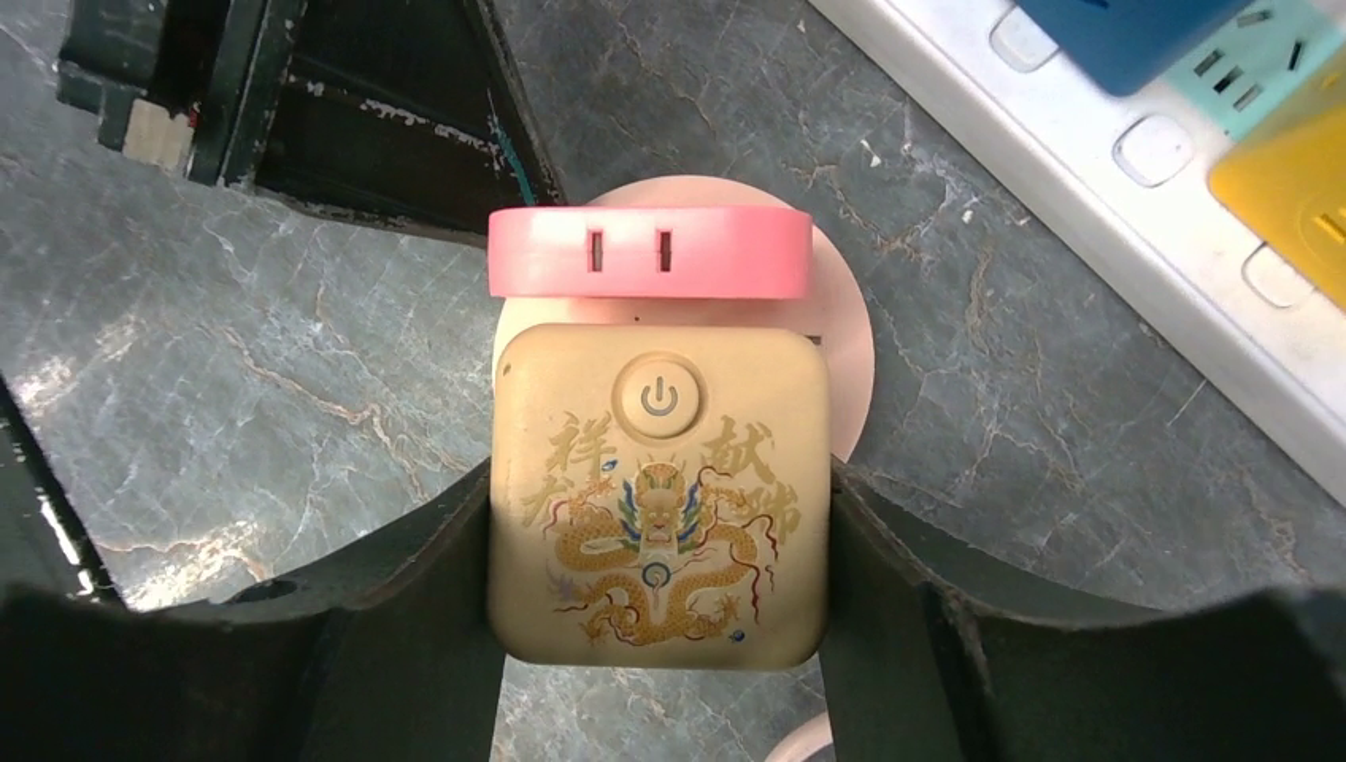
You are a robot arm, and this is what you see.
1. Let's figure out how wide the pink adapter at pixel [629, 253] is. (in centimeters) Answer in JSON.
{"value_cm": 1.5}
2. Which one is deeper in the image, the pink adapter at pixel [629, 253] or the round pink socket at pixel [703, 191]? Answer in JSON.
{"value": "round pink socket"}
3. Tell me how far it is between the pink adapter at pixel [629, 253] and the round pink socket at pixel [703, 191]. (in centimeters) Answer in JSON.
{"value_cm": 7.5}
